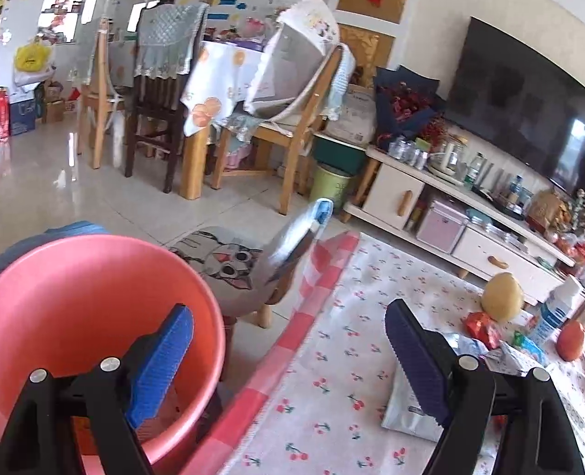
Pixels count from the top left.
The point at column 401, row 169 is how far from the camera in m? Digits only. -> 1.31
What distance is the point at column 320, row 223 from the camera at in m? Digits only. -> 0.56
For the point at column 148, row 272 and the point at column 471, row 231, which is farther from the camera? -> point at column 471, row 231
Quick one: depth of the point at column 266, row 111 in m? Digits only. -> 1.26
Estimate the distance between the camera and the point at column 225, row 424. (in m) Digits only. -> 0.18
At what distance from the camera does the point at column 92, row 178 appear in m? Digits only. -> 1.30
